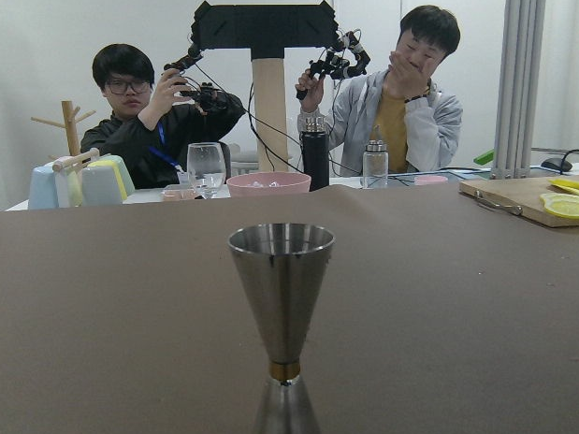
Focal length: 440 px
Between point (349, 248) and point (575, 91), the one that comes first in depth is point (349, 248).
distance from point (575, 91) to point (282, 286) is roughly 2946 mm
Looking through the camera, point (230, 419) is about 248 mm away.
